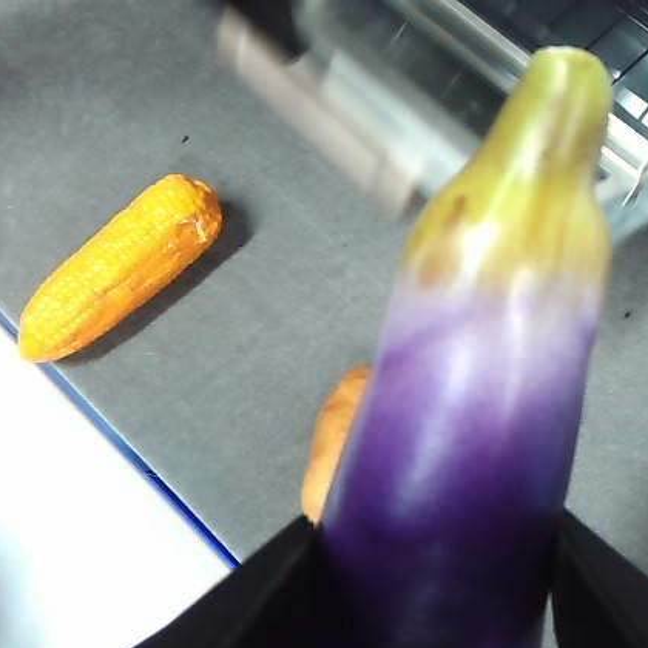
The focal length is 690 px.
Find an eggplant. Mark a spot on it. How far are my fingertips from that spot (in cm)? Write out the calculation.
Where the fingertips would meet: at (432, 535), depth ≈ 12.3 cm
Eggplant: at (469, 418), depth ≈ 9.5 cm
Forward = object depth - fingertip depth = 9.5 - 12.3 = -2.8 cm
Right of the fingertips ≈ 0.5 cm
Down from the fingertips ≈ -2.3 cm
Distance = sqrt(forward^2 + right^2 + down^2) = sqrt((-2.8)^2 + 0.5^2 + (-2.3)^2) = 3.7 cm
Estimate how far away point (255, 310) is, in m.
0.415
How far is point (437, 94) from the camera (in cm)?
46.7
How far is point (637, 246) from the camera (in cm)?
43.4
